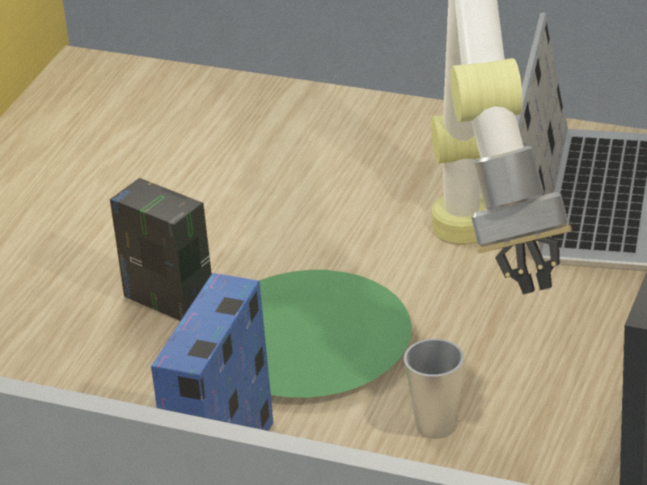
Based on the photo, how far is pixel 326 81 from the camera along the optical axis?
4667 millimetres

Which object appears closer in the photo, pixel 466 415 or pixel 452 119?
pixel 466 415

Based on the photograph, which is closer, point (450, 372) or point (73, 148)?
point (450, 372)

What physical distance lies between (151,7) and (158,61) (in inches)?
73.51

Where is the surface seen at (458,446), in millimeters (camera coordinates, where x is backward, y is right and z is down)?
(-2399, 156, 237)

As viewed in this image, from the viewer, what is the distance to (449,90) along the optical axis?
257.4 cm

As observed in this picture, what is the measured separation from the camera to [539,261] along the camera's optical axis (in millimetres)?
2242

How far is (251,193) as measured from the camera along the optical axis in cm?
284.8

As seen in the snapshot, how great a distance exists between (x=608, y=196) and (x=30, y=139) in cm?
84.1

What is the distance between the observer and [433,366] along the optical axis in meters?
2.416

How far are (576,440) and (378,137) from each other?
0.702m

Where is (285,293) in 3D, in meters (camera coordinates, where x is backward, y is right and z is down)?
(-2.642, -0.049, 0.066)

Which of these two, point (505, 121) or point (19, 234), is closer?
point (505, 121)

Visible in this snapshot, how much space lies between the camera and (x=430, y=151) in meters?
2.906

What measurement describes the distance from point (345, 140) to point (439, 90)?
1690mm

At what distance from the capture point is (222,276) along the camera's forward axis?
7.672 ft

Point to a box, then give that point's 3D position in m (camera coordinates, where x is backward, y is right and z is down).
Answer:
(218, 357), at (-2.244, -0.113, 0.125)

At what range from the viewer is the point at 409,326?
2565 millimetres
